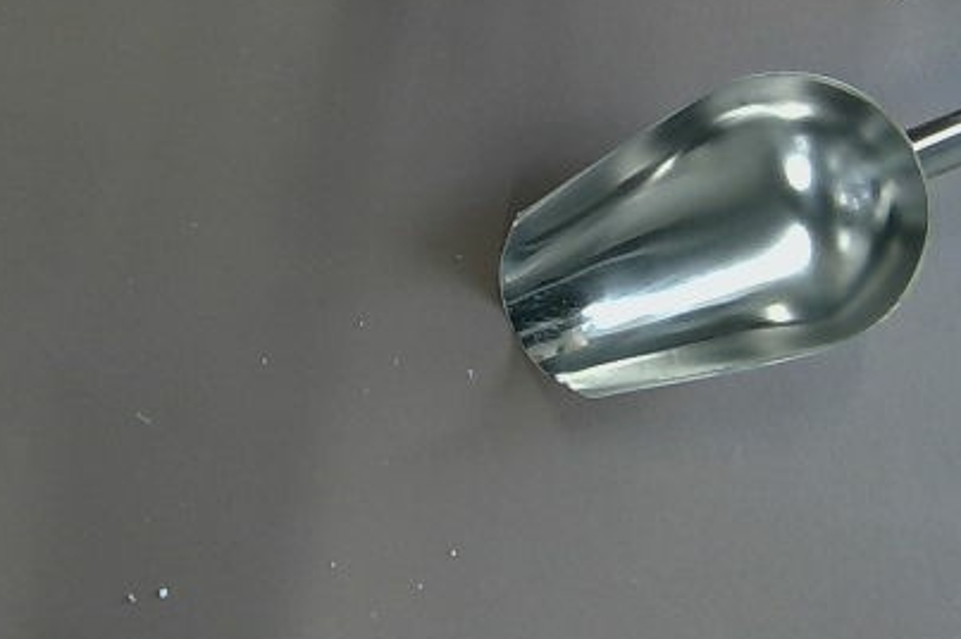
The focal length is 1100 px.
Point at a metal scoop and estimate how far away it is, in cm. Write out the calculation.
Pixel: (752, 232)
Opposite edges: (778, 75), (900, 296)
Apparent size = sqrt((900 - 778)^2 + (296 - 75)^2) = 252 px
True size ≈ 8.7 cm
Distance from the camera = focal length * true size / apparent size = 1100 * 8.7 / 252 = 38.0 cm
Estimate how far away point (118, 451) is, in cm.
39.6
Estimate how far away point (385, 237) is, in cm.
41.3
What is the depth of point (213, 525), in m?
0.393
